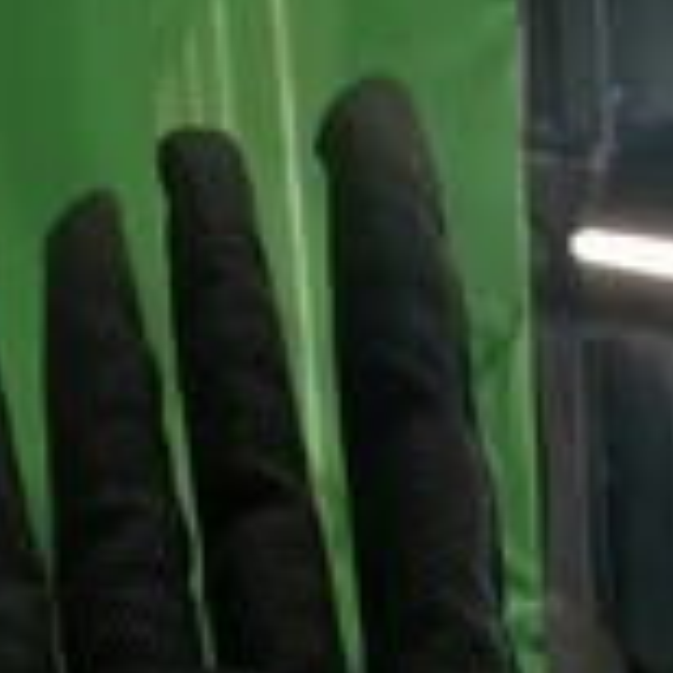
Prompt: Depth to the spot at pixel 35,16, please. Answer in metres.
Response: 1.23 meters

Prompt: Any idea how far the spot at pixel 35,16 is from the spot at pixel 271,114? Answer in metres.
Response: 0.43 meters

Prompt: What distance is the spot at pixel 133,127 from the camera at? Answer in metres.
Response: 1.29 meters

